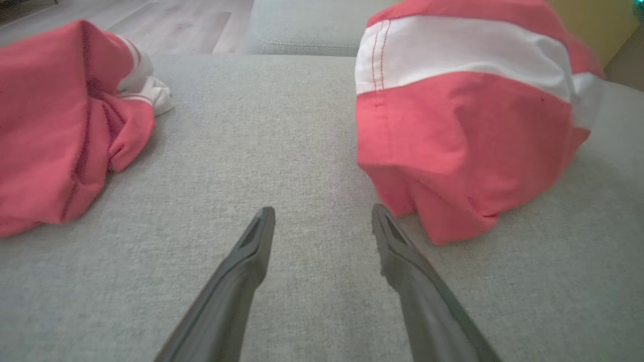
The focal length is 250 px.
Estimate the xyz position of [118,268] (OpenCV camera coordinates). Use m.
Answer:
(-0.110, 0.042, 0.129)

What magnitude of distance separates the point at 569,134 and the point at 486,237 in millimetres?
75

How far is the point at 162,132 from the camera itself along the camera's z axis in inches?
7.88

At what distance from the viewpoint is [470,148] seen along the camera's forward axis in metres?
0.13

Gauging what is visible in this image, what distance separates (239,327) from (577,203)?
250 mm

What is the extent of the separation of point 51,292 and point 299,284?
129mm

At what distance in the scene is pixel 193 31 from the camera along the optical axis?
4.998 ft

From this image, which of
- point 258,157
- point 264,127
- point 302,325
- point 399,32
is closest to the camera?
point 302,325

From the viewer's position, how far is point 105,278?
126 mm

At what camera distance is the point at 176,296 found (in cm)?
12.4

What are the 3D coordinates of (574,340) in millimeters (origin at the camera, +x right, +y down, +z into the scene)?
(139, 82, 126)

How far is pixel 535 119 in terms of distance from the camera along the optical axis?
131mm

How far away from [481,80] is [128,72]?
0.25m

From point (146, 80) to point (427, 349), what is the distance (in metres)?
0.28

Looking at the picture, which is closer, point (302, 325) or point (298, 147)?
point (302, 325)

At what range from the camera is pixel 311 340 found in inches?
4.62

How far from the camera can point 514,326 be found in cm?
12.8

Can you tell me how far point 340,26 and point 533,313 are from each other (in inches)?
23.92

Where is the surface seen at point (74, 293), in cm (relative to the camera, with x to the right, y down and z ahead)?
(-12.8, 5.3, 12.0)

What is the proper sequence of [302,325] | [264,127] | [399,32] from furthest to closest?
1. [264,127]
2. [399,32]
3. [302,325]

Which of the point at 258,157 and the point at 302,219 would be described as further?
the point at 258,157

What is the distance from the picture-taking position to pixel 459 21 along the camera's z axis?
0.436 ft
